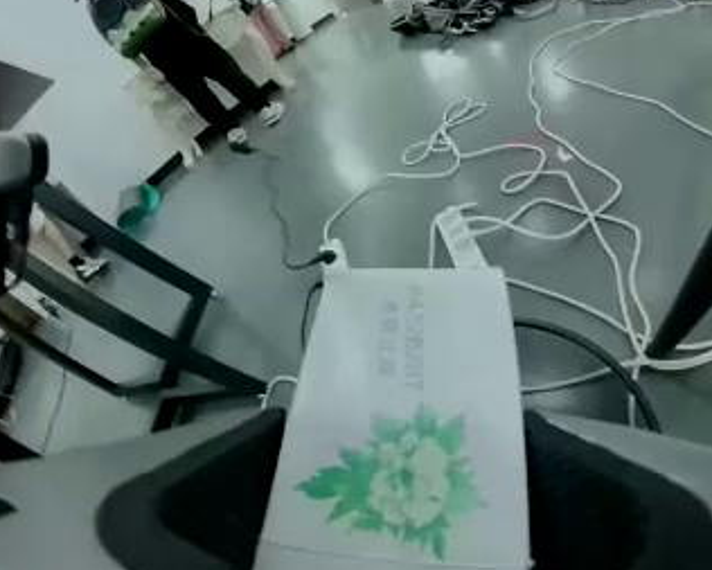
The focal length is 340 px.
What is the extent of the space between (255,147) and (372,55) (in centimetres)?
97.4

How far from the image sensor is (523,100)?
33.34 inches

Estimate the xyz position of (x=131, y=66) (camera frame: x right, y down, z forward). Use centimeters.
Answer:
(-174.3, -158.4, 204.0)

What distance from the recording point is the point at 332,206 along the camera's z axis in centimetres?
101.1

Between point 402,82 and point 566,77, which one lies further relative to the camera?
point 402,82

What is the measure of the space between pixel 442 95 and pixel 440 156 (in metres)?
0.403

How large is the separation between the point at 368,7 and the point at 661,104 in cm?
457.8

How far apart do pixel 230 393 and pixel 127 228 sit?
82.36 inches

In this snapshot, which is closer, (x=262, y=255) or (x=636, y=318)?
(x=636, y=318)

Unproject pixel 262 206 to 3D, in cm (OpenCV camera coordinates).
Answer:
(-36.0, -29.6, 126.2)

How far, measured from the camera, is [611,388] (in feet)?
1.279

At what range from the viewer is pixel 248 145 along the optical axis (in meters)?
1.900

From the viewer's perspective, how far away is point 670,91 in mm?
573

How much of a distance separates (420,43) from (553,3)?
76.0cm

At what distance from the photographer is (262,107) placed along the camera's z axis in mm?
1967

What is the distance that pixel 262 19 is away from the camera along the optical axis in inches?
145.71

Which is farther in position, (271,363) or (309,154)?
(309,154)

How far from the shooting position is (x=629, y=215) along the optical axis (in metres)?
0.496

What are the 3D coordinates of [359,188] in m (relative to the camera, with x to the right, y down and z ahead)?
(0.008, -0.291, 0.993)

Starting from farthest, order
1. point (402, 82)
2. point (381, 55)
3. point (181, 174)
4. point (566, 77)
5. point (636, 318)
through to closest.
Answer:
point (181, 174) → point (381, 55) → point (402, 82) → point (566, 77) → point (636, 318)

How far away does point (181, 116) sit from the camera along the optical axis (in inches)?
84.26

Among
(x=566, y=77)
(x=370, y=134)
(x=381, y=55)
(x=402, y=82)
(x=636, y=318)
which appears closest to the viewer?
(x=636, y=318)

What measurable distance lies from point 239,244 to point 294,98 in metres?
1.466
